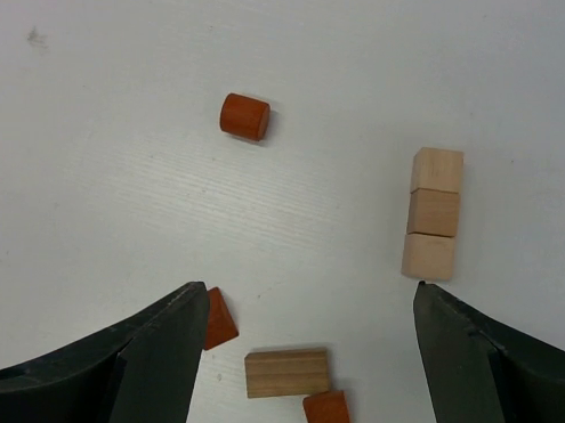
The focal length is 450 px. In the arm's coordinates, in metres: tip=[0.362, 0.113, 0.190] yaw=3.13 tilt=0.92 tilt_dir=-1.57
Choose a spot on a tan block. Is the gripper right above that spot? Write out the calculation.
Tan block: pixel (428, 260)
Going straight down, the gripper lands at: (319, 273)
Offset right in the picture ≈ 0.075 m
Offset up in the picture ≈ 0.010 m
Picture right, in the arm's axes = (cos(yaw), sin(yaw)) = (cos(3.13), sin(3.13)) = (-1.000, 0.012)
Picture up, in the arm's axes = (-sin(yaw), cos(yaw)) = (-0.012, -1.000)
Move = offset right * picture right + offset up * picture up = 0.075 * (-1.000, 0.012) + 0.010 * (-0.012, -1.000) = (-0.075, -0.009) m
Target = tip + move = (0.362, 0.113) + (-0.075, -0.009) = (0.287, 0.104) m
Length of the move = sqrt((-0.075)^2 + (-0.009)^2) = 0.076 m
Lined up (within 0.02 m)? 0.076 >= 0.02, so no
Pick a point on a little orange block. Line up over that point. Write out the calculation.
Little orange block: pixel (327, 408)
Going straight down, the gripper lands at: (319, 273)
Offset right in the picture ≈ 0.005 m
Offset up in the picture ≈ -0.094 m
Picture right, in the arm's axes = (cos(yaw), sin(yaw)) = (cos(3.13), sin(3.13)) = (-1.000, 0.012)
Picture up, in the arm's axes = (-sin(yaw), cos(yaw)) = (-0.012, -1.000)
Move = offset right * picture right + offset up * picture up = 0.005 * (-1.000, 0.012) + (-0.094) * (-0.012, -1.000) = (-0.004, 0.094) m
Target = tip + move = (0.362, 0.113) + (-0.004, 0.094) = (0.358, 0.207) m
Length of the move = sqrt((-0.004)^2 + 0.094^2) = 0.094 m
Already lined up (within 0.02 m)? 0.094 >= 0.02, so no
